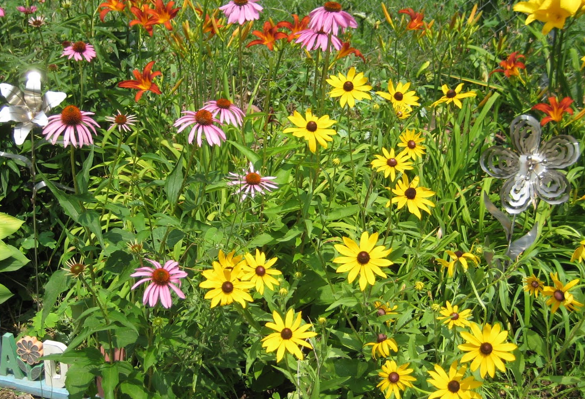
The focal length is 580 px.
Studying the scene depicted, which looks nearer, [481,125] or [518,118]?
[518,118]

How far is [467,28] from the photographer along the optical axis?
2523 mm

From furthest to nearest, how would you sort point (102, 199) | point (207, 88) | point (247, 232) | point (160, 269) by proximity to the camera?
point (207, 88) → point (102, 199) → point (247, 232) → point (160, 269)

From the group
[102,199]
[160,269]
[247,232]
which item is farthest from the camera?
[102,199]

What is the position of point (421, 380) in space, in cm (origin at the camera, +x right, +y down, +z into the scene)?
(37, 53, 167)

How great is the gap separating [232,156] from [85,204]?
62 cm

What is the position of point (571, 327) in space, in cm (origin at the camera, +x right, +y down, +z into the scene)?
(105, 48, 216)

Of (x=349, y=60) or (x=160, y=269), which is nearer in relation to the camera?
(x=160, y=269)

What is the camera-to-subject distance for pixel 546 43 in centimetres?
297

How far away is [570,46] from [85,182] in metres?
2.90

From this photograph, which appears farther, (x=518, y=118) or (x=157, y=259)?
(x=518, y=118)

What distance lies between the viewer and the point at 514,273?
1.73 metres

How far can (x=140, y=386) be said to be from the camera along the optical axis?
153 cm

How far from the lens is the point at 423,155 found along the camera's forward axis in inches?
107

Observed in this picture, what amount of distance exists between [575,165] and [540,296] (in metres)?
1.03

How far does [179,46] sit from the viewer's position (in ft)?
7.47

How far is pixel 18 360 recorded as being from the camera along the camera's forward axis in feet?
6.43

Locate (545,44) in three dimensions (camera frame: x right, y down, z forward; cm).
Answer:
(126, -77, 286)

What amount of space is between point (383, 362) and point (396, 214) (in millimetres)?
723

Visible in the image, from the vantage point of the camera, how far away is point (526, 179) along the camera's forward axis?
1.98 meters

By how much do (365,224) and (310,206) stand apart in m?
0.21

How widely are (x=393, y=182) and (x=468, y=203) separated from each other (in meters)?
0.89

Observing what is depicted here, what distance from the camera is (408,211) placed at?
240 centimetres
